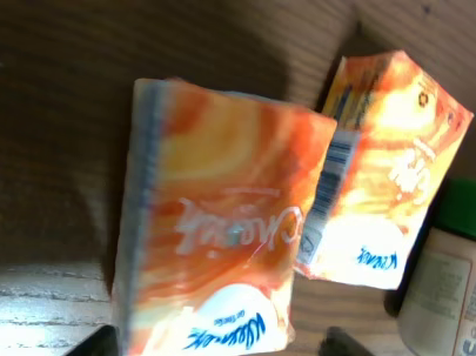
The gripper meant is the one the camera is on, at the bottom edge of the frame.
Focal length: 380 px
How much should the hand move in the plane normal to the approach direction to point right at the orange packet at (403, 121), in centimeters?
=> right: 6.0 cm and up: 4.5 cm
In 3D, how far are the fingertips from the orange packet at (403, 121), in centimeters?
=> 9.1 cm
